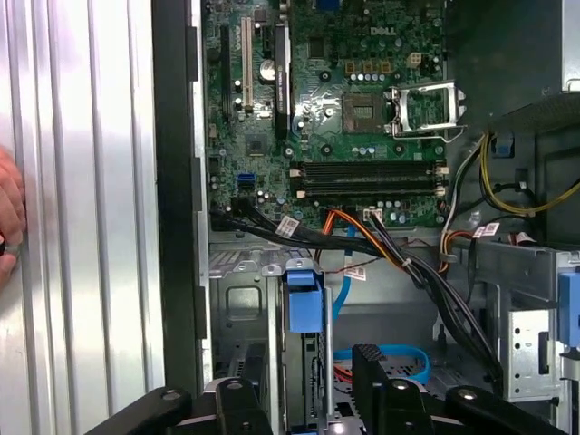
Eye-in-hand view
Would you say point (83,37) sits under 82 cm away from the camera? Yes.
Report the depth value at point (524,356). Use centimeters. Roughly 23.4 cm.
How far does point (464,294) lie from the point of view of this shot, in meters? Roughly 0.328 m.
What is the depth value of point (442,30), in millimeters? Roughly 371 mm.
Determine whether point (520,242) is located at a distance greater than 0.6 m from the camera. No.
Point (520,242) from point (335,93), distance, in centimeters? Roughly 22.3 cm.
